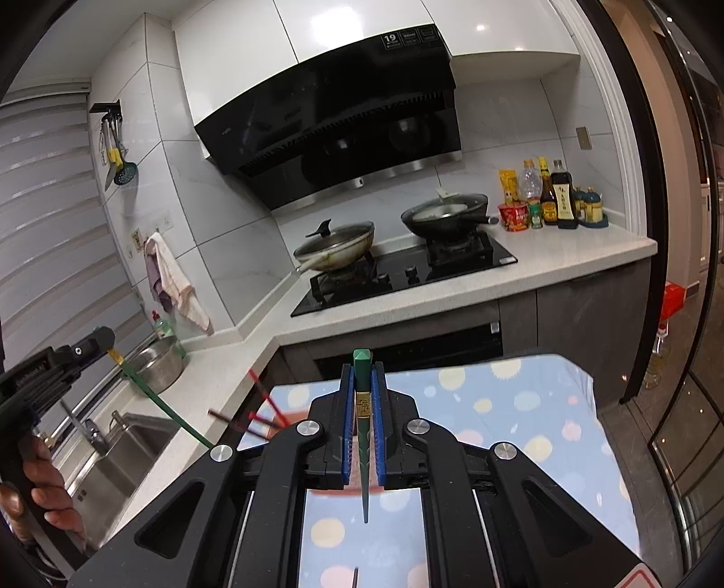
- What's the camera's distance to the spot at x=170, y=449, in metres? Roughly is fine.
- 0.46 m or so.
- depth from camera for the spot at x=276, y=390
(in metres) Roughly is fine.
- It's 0.66 m away.
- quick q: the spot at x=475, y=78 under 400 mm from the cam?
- nope
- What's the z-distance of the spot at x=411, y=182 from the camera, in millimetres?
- Looks like 1140 mm.
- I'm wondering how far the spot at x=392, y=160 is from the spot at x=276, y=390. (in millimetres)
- Estimated: 941 mm.
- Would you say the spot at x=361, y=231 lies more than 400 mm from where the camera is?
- yep
